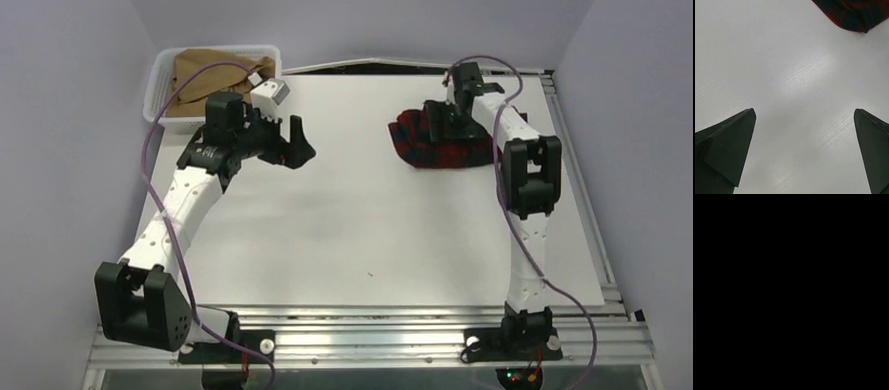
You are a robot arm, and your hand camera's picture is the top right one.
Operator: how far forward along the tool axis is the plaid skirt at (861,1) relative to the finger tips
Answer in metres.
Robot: 0.346 metres
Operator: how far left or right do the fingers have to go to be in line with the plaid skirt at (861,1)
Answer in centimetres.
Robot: Right by 12.4 centimetres
